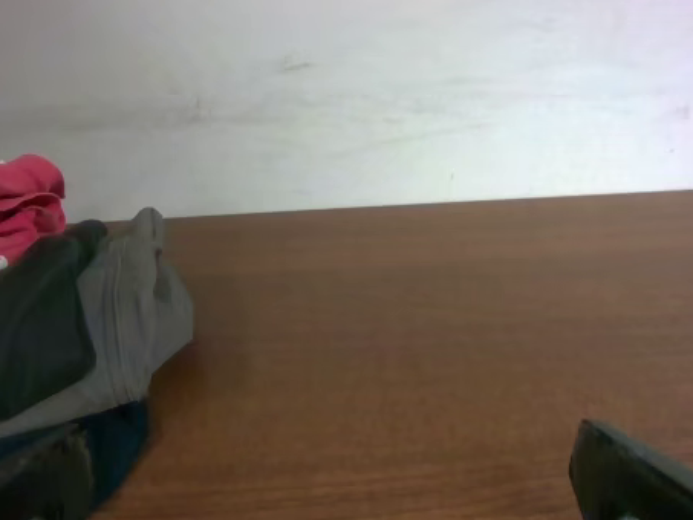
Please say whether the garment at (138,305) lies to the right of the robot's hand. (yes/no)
No.
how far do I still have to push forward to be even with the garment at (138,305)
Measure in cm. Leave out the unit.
20.7
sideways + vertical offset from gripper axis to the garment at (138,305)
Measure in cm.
left by 12.7, then down by 8.7
